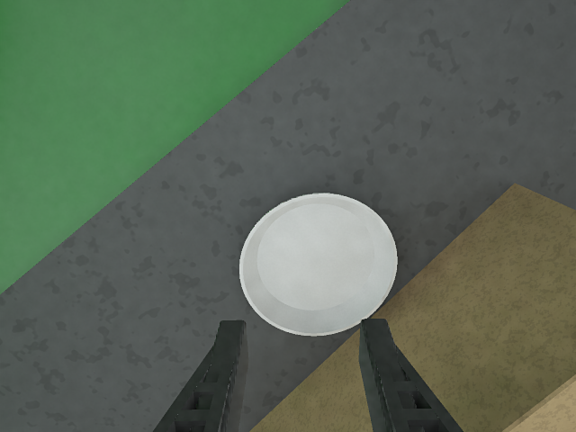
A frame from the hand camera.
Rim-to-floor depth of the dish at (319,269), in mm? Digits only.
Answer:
10
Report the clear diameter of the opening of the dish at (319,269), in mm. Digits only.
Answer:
67
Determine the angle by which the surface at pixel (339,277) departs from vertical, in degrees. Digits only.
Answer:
90
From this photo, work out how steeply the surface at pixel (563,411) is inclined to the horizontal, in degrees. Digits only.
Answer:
0
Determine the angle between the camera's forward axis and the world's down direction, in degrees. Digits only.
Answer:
20
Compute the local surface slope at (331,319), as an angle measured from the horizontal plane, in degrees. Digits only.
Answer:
54
